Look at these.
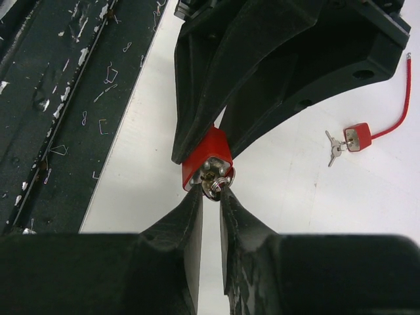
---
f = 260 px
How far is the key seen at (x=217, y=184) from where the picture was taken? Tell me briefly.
Its depth is about 14.3 centimeters.
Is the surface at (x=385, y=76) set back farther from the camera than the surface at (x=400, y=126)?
No.
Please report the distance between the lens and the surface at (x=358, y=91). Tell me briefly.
It's roughly 37.9 centimeters from the lens.
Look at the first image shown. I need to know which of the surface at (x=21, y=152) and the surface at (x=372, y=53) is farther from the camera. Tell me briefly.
It would be the surface at (x=21, y=152).
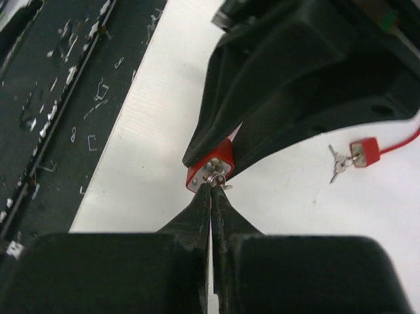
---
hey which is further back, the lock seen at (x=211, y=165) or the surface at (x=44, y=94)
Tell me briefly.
I'd go with the surface at (x=44, y=94).
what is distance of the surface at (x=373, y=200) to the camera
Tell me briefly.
It's about 34.5 centimeters away.
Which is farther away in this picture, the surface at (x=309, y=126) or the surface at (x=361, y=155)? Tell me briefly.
The surface at (x=361, y=155) sits farther back.
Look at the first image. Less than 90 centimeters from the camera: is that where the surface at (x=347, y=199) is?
Yes.
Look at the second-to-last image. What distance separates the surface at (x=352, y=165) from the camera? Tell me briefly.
Somewhere near 35.5 centimeters.
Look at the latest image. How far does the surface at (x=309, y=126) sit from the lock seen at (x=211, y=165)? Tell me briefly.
Around 6.0 centimeters, point to point.
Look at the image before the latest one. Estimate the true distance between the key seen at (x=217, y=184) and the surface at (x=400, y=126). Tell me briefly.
Looks like 42.7 centimeters.
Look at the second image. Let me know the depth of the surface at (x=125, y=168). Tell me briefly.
22.2 centimeters, roughly.
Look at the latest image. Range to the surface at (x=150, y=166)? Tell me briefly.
I'd say 23.1 centimeters.
